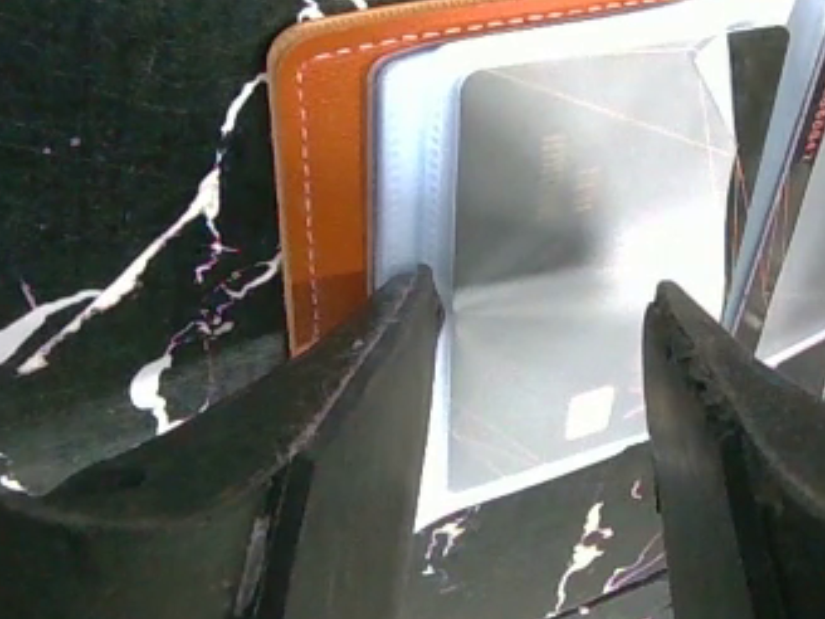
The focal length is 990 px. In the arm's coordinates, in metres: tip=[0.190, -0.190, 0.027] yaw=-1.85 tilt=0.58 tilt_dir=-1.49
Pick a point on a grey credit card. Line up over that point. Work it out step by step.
Grey credit card: at (599, 157)
Where the gripper would land: (510, 268)
Error right in the image ≈ 0.016 m
Error up in the image ≈ 0.015 m
Image right, in the arm's axes = (cos(yaw), sin(yaw)) = (cos(-1.85), sin(-1.85)) = (-0.276, -0.961)
Image up, in the arm's axes = (-sin(yaw), cos(yaw)) = (0.961, -0.276)
Move = error right * image right + error up * image up = 0.016 * (-0.276, -0.961) + 0.015 * (0.961, -0.276) = (0.010, -0.020) m
New position = tip + move = (0.190, -0.190) + (0.010, -0.020) = (0.200, -0.210) m
Distance to move = sqrt(0.010^2 + (-0.020)^2) = 0.022 m
Already lined up (within 0.02 m)? 0.022 >= 0.02, so no
